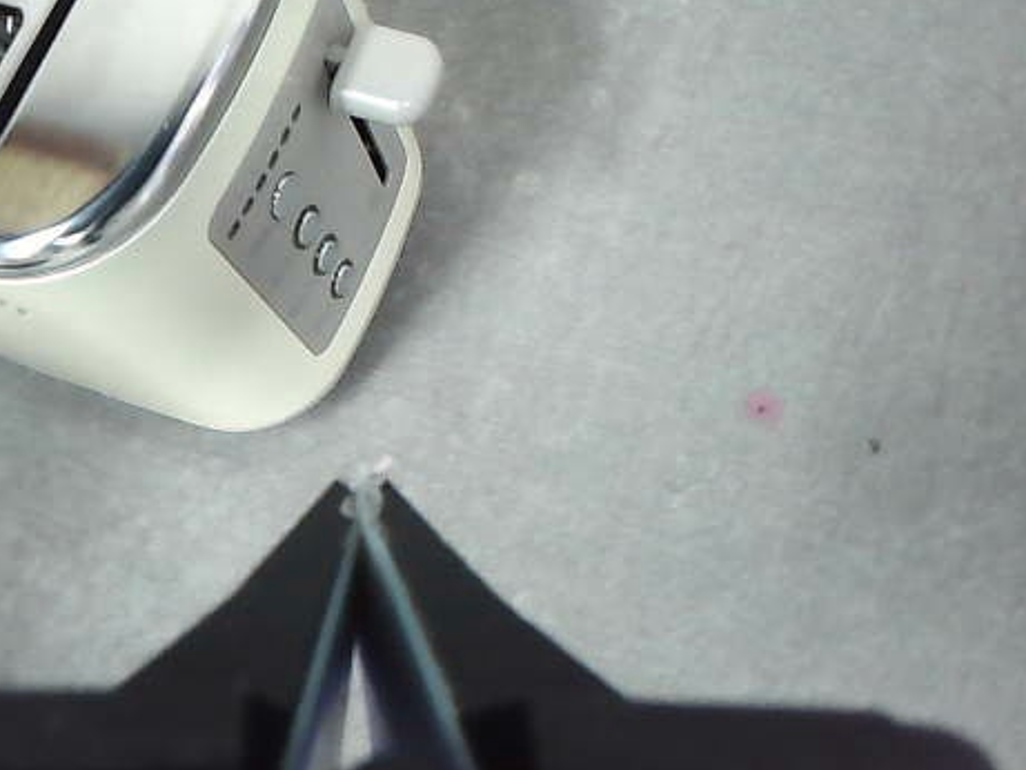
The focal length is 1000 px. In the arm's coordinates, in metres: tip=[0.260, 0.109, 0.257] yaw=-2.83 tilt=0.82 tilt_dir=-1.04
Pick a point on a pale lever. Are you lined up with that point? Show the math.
Pale lever: at (383, 74)
Where the gripper would land if lowered vertically: (531, 691)
Gap right in the picture ≈ -0.022 m
Gap up in the picture ≈ 0.154 m
Picture right, in the arm's axes = (cos(yaw), sin(yaw)) = (cos(-2.83), sin(-2.83)) = (-0.952, -0.307)
Picture up, in the arm's axes = (-sin(yaw), cos(yaw)) = (0.307, -0.952)
Move = gap right * picture right + gap up * picture up = -0.022 * (-0.952, -0.307) + 0.154 * (0.307, -0.952) = (0.068, -0.140) m
Target = tip + move = (0.260, 0.109) + (0.068, -0.140) = (0.328, -0.031) m
Length of the move = sqrt(0.068^2 + (-0.140)^2) = 0.156 m
Lined up (within 0.02 m)? 0.156 >= 0.02, so no
